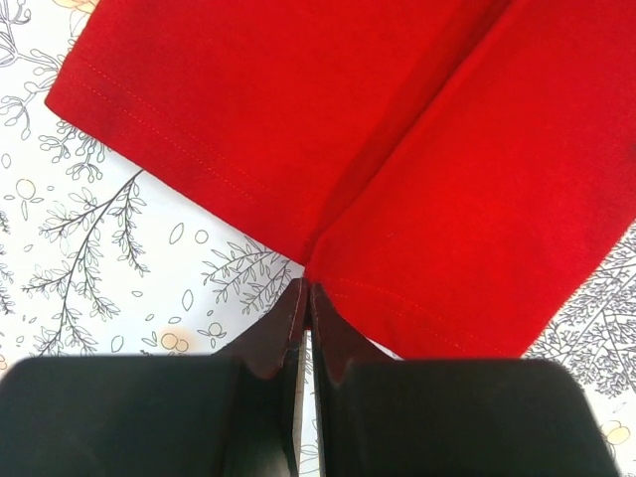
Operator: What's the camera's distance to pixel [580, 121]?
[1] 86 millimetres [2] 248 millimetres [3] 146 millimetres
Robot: [3]
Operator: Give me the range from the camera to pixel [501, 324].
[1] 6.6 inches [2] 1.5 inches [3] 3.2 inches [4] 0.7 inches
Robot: [1]
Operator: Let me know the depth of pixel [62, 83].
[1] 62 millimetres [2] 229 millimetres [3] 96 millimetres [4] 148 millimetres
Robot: [4]
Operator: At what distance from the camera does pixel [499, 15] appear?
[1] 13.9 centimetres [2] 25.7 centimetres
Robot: [1]
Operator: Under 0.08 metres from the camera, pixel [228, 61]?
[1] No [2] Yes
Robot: [1]
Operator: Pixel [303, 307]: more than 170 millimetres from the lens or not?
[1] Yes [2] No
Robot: [2]
